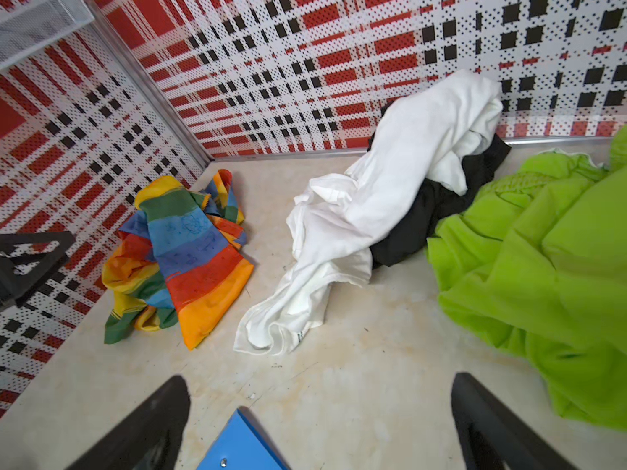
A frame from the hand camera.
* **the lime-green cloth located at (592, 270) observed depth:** 201 millimetres
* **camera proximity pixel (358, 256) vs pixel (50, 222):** Pixel (358, 256)
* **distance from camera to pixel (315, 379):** 354 millimetres
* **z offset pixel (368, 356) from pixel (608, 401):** 139 millimetres
